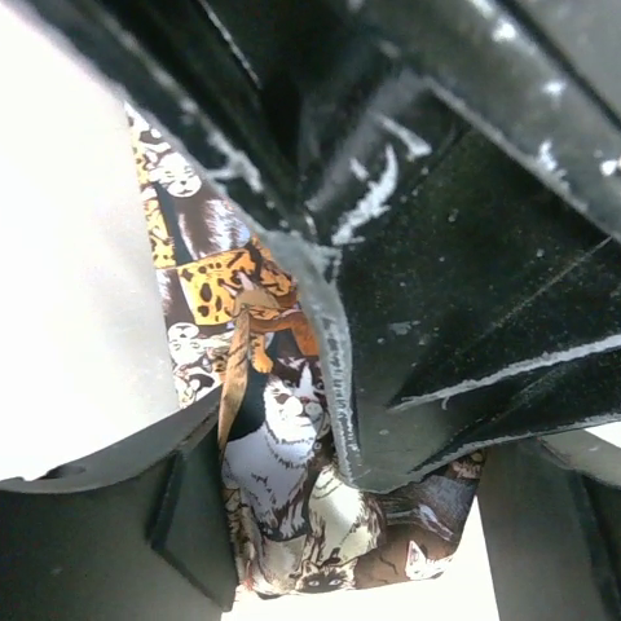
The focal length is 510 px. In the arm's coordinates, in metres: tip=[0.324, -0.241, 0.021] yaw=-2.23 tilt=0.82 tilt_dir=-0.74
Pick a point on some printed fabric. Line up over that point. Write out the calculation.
Printed fabric: at (308, 533)
Going straight down, the gripper lands at: (363, 376)
Error right in the image ≈ -0.015 m
Error up in the image ≈ -0.024 m
Image right, in the arm's axes = (cos(yaw), sin(yaw)) = (cos(-2.23), sin(-2.23)) = (-0.612, -0.790)
Image up, in the arm's axes = (-sin(yaw), cos(yaw)) = (0.790, -0.612)
Move = error right * image right + error up * image up = -0.015 * (-0.612, -0.790) + (-0.024) * (0.790, -0.612) = (-0.010, 0.027) m
Target = tip + move = (0.324, -0.241) + (-0.010, 0.027) = (0.314, -0.214) m
Distance to move = sqrt((-0.010)^2 + 0.027^2) = 0.029 m
Lined up before the move (within 0.02 m)? 0.029 >= 0.02, so no
